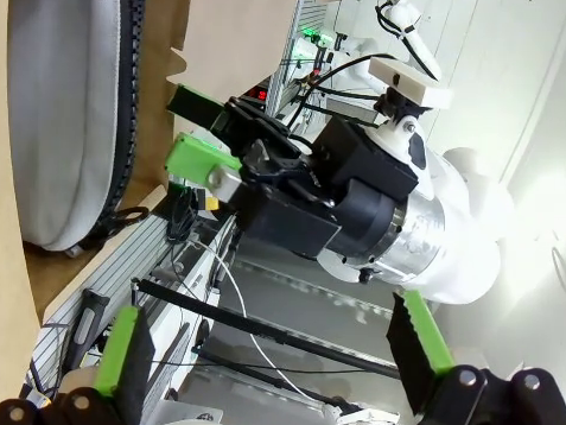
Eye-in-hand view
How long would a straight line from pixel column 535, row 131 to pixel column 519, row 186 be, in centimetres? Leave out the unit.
51.2
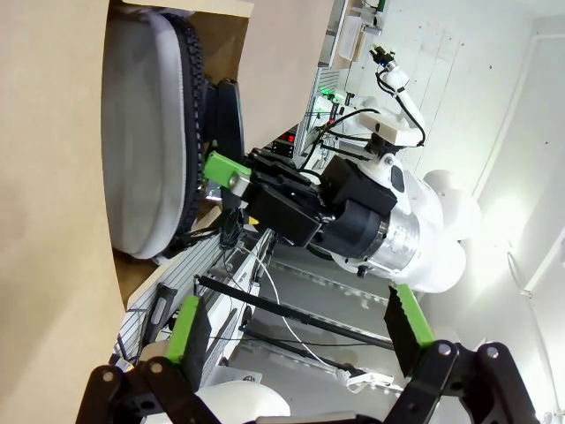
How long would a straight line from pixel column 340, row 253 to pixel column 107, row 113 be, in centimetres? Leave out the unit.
25.0
